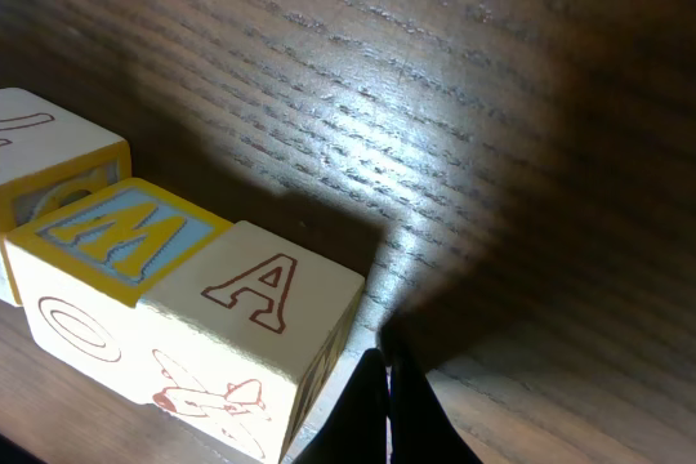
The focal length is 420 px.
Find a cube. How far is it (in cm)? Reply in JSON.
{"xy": [246, 315], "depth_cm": 7.0}
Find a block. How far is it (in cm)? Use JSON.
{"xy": [97, 250], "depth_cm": 7.6}
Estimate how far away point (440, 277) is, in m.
0.081
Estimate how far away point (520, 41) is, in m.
0.057
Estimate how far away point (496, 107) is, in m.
0.063
